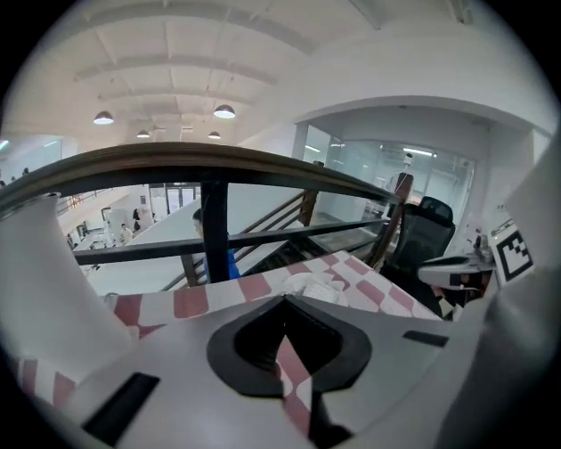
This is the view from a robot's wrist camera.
<question>Estimate how far the point at (291, 152) lies from the point at (165, 264) in the physical scene. (in feet) Format: JSON</question>
<answer>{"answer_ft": 10.5}</answer>
<question>Let me know the depth of the point at (217, 290). (in feet) Format: JSON</question>
<answer>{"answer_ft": 0.8}</answer>
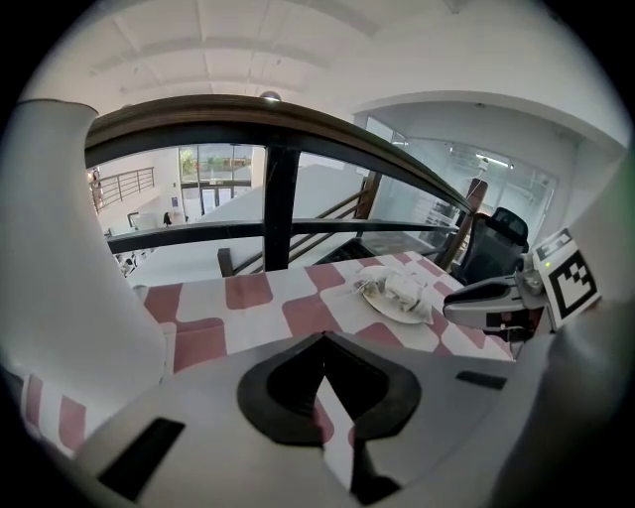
<question>Estimate how far the point at (204, 238) lies from the point at (386, 211) in the physical scene. (in feet) Format: JSON</question>
<answer>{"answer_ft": 14.8}</answer>
<question>Let me know the depth of the point at (341, 264). (in feet) Format: JSON</question>
<answer>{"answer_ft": 1.1}</answer>
